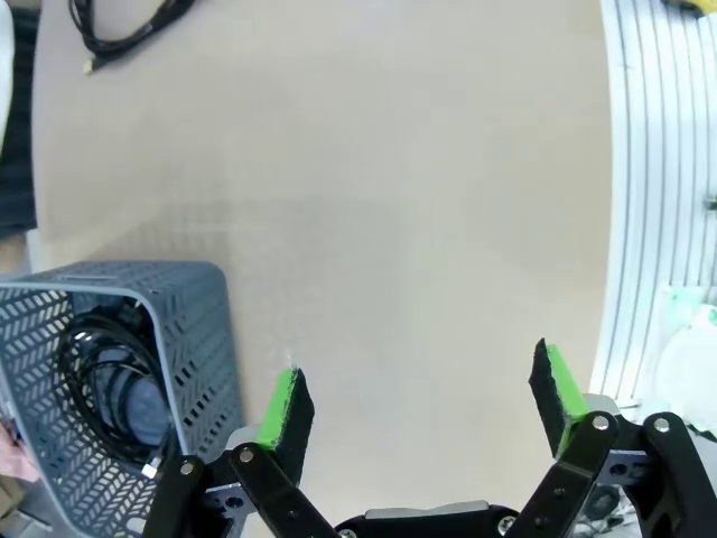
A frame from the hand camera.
Give me the depth of point (523,353). Use millimeters. No need to be exact. Don't use digits.
Answer:
Three hundred forty-five millimetres
Let me know the depth of point (334,229). Use millimeters. No need to be exact. Don't use digits.
Answer:
Three hundred thirty-four millimetres
What is the Euclidean distance between point (483,321) and point (252,385)? Use millimeters. No need to be exact. Don't use digits.
Answer:
Two hundred twenty-five millimetres
